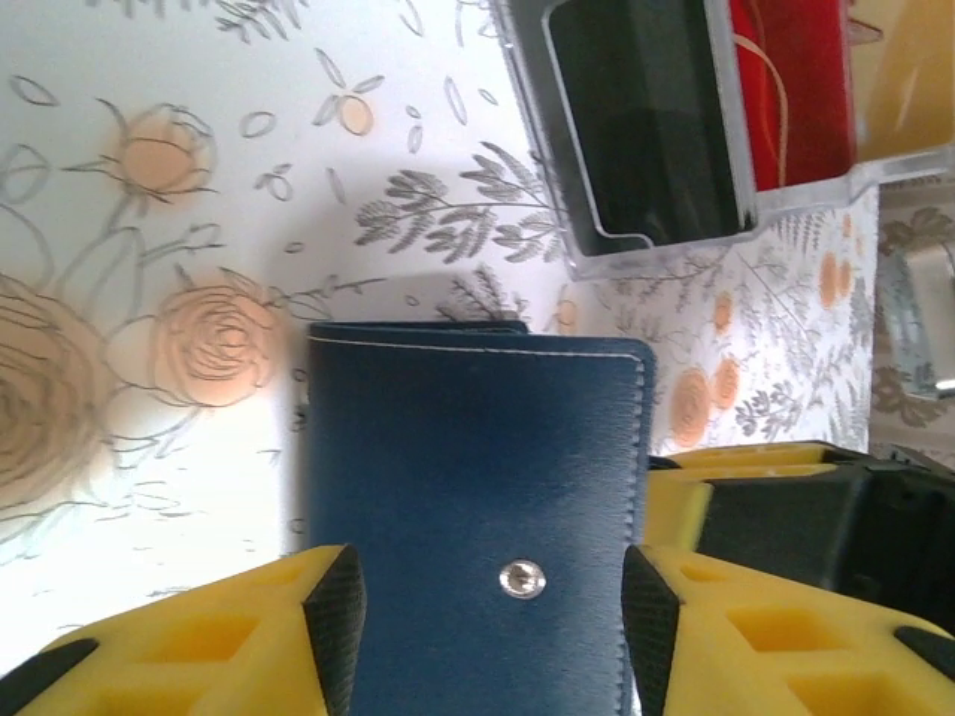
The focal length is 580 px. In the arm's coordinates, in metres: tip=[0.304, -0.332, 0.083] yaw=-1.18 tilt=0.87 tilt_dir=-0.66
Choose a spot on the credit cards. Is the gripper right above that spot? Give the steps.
Credit cards: pixel (799, 82)
Where the gripper would land: (333, 506)
Error right in the image ≈ 0.124 m
Error up in the image ≈ 0.110 m
Image right, in the arm's axes = (cos(yaw), sin(yaw)) = (cos(-1.18), sin(-1.18)) = (0.381, -0.925)
Image up, in the arm's axes = (-sin(yaw), cos(yaw)) = (0.925, 0.381)
Move = error right × image right + error up × image up = 0.124 × (0.381, -0.925) + 0.110 × (0.925, 0.381) = (0.149, -0.073) m
Target = tip + move = (0.304, -0.332) + (0.149, -0.073) = (0.453, -0.405) m
Length of the move = √(0.149² + (-0.073)²) = 0.166 m
Lined up (within 0.02 m)? 0.166 ≥ 0.02, so no
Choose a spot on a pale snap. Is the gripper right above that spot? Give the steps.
Pale snap: pixel (521, 579)
Where the gripper would land: (333, 506)
Error right in the image ≈ 0.025 m
Error up in the image ≈ -0.015 m
Image right, in the arm's axes = (cos(yaw), sin(yaw)) = (cos(-1.18), sin(-1.18)) = (0.381, -0.925)
Image up, in the arm's axes = (-sin(yaw), cos(yaw)) = (0.925, 0.381)
Move = error right × image right + error up × image up = 0.025 × (0.381, -0.925) + (-0.015) × (0.925, 0.381) = (-0.004, -0.029) m
Target = tip + move = (0.304, -0.332) + (-0.004, -0.029) = (0.300, -0.361) m
Length of the move = √((-0.004)² + (-0.029)²) = 0.029 m
Lined up (within 0.02 m)? 0.029 ≥ 0.02, so no
